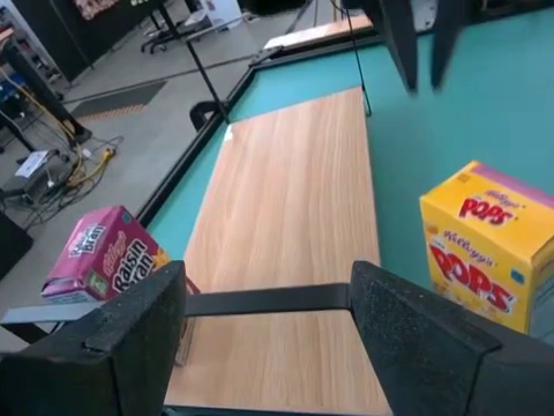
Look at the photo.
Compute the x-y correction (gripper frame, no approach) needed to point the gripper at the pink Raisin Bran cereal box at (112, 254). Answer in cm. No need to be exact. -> left by 10 cm and down by 6 cm
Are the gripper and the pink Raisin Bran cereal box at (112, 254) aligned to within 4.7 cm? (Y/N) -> N
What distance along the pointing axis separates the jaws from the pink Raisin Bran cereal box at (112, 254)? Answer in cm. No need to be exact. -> 13 cm
